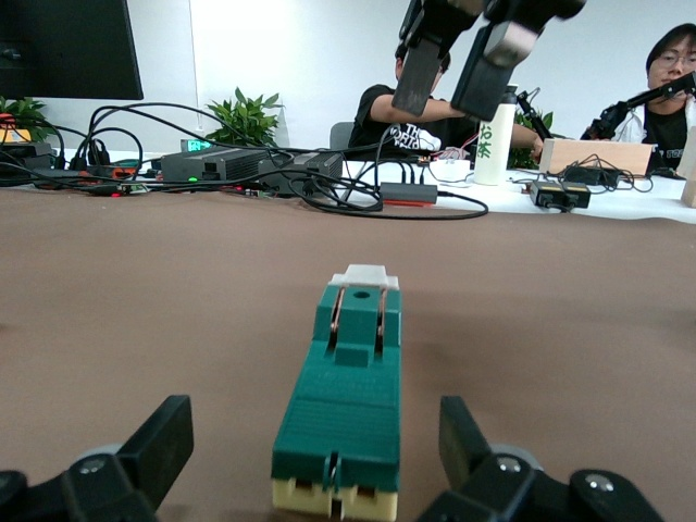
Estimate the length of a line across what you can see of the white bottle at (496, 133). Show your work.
True size ~ 6.8 cm
Edges: (478, 131), (510, 136)
Size in pixels = sqrt((510 - 478)**2 + (136 - 131)**2) = 32 px
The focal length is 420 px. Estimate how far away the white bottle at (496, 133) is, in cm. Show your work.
Depth = focal length * true size / size in pixels = 420 * 6.8 / 32 = 89.2 cm
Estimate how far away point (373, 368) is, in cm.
18.4
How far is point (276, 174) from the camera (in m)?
0.681
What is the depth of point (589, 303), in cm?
33.5
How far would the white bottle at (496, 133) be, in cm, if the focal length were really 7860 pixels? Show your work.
Depth = focal length * true size / size in pixels = 7860 * 6.8 / 32 = 1670.2 cm
